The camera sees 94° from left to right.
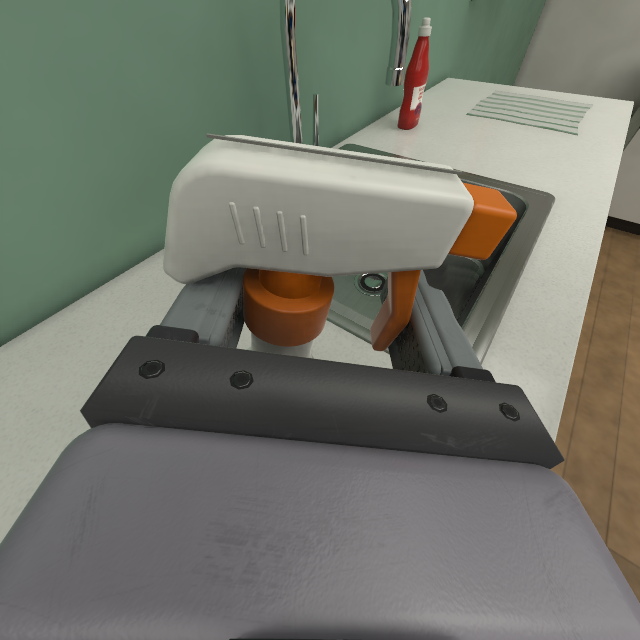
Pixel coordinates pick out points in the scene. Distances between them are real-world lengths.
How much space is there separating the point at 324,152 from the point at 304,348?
2.80 inches

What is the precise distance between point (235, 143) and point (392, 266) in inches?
2.10

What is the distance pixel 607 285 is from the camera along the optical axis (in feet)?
5.572

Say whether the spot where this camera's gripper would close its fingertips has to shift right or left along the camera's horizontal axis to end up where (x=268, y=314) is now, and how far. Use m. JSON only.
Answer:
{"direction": "left", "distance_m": 0.019}

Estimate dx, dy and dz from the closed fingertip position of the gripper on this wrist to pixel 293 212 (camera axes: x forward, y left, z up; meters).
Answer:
(-0.076, 0.008, -0.001)

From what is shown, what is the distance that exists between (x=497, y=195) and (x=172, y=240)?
92mm

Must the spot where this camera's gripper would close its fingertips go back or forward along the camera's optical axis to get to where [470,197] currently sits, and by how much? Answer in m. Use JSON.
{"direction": "back", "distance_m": 0.078}

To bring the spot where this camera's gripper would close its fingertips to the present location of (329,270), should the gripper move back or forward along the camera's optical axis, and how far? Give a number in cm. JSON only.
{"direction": "back", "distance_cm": 6.3}

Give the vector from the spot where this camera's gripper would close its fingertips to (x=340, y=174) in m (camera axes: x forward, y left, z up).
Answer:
(-0.080, -0.003, 0.006)

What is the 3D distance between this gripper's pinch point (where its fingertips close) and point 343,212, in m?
0.076

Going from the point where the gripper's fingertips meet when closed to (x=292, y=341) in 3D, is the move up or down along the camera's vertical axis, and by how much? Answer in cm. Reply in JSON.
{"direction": "down", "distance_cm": 3.6}

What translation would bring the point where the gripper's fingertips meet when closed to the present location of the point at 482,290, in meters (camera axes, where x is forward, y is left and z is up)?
(0.293, -0.242, 0.016)

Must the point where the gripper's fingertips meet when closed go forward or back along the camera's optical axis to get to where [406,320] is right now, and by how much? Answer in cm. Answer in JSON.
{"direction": "back", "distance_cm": 4.1}

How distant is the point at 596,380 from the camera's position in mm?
1328

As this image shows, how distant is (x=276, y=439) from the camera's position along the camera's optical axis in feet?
0.182

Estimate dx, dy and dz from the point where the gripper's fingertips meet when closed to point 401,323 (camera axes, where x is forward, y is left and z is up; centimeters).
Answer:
(-4.0, -2.9, -3.0)

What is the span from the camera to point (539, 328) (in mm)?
396

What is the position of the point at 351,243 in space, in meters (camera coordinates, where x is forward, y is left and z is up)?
(0.081, -0.009, 0.021)

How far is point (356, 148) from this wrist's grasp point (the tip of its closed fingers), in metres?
0.760

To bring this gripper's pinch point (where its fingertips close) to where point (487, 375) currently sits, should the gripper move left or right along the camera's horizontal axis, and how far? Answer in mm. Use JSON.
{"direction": "right", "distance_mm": 48}
